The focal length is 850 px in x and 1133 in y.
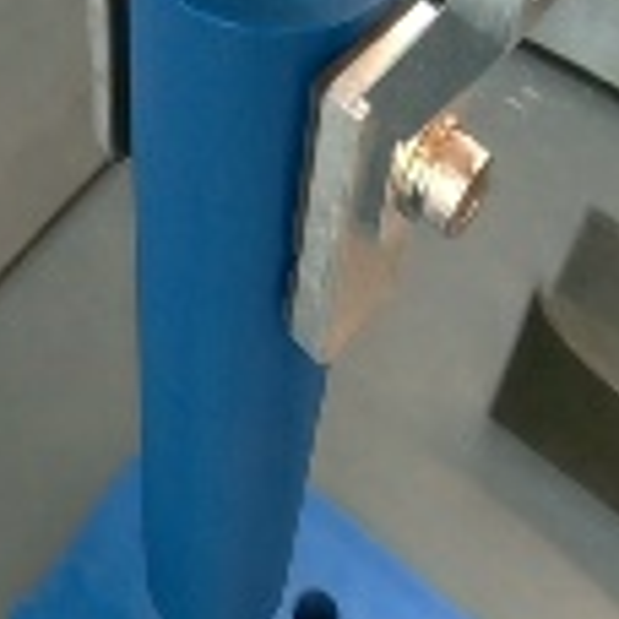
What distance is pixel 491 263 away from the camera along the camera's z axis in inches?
20.50

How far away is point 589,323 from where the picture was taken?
497 mm

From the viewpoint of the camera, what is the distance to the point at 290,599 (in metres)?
0.35

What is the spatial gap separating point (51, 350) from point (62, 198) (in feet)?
0.27

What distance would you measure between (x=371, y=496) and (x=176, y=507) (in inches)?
9.84

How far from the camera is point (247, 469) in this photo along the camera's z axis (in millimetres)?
180

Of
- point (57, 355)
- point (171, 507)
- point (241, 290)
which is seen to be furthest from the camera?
point (57, 355)

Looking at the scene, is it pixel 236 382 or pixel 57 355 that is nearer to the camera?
pixel 236 382

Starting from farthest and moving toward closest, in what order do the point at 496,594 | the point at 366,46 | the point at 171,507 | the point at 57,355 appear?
the point at 57,355 → the point at 496,594 → the point at 171,507 → the point at 366,46

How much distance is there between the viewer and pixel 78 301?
1.552ft

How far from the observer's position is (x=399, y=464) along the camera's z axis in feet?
1.46

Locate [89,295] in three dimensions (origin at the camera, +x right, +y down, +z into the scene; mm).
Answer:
(-126, -6, 476)

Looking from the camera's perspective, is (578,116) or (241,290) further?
(578,116)

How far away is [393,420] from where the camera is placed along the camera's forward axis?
0.46 meters

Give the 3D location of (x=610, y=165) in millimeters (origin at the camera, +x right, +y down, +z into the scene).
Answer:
(187, -67, 573)

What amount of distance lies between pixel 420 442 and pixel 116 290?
0.589 ft

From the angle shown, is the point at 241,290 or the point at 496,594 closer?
the point at 241,290

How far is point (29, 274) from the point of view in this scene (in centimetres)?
47.9

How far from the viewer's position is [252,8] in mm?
120

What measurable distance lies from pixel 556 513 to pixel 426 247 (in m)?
0.14

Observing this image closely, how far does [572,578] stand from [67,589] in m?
0.25

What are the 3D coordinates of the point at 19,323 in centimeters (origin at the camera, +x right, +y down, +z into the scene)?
(-16.3, 0.5, 46.1)

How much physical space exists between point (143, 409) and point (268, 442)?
0.03 meters
